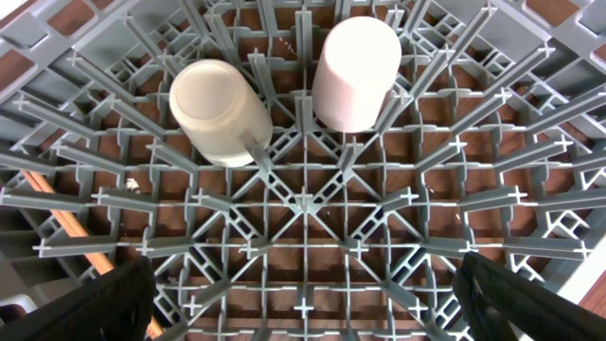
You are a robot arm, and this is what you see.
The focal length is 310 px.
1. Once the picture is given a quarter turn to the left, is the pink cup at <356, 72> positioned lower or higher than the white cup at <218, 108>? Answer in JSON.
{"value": "higher"}
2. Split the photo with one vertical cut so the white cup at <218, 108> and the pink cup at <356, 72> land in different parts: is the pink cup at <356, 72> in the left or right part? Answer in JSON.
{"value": "right"}
